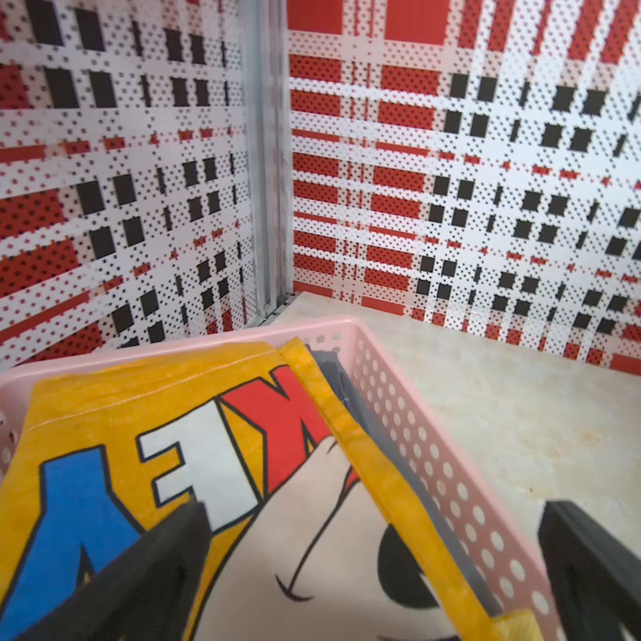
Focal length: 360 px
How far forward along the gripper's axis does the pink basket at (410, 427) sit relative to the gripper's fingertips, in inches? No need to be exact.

5 inches

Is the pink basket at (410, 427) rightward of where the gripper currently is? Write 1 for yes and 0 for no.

1

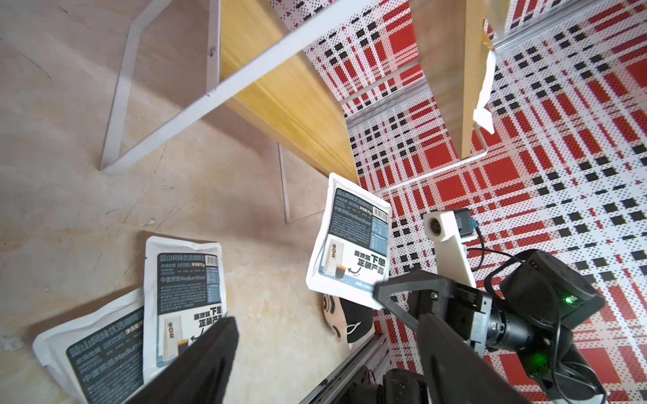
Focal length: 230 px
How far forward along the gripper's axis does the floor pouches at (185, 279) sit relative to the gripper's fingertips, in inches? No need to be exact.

5 inches

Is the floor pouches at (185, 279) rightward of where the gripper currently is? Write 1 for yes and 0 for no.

0

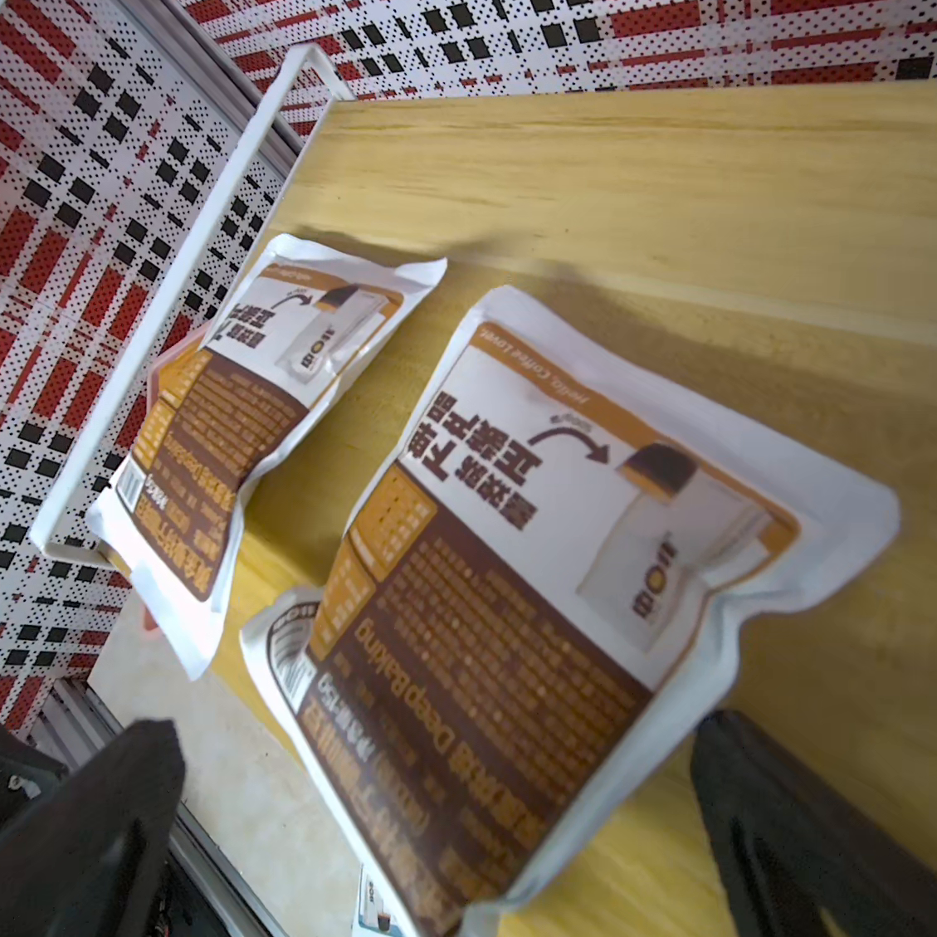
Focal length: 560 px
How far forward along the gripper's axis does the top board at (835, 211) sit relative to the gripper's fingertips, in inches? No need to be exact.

3 inches

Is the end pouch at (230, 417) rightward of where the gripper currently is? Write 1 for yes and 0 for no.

0

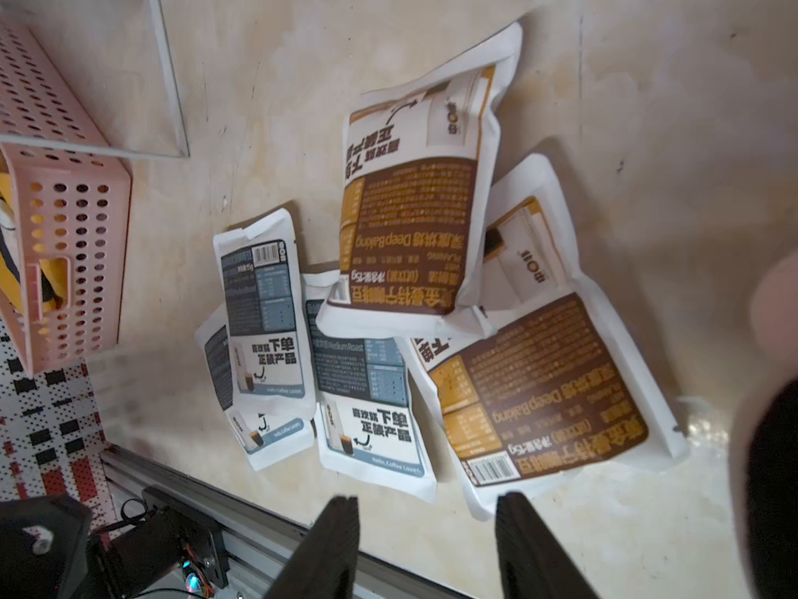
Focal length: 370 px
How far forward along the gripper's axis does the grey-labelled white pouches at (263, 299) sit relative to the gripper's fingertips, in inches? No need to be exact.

6 inches

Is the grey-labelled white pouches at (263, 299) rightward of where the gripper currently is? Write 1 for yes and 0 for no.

0

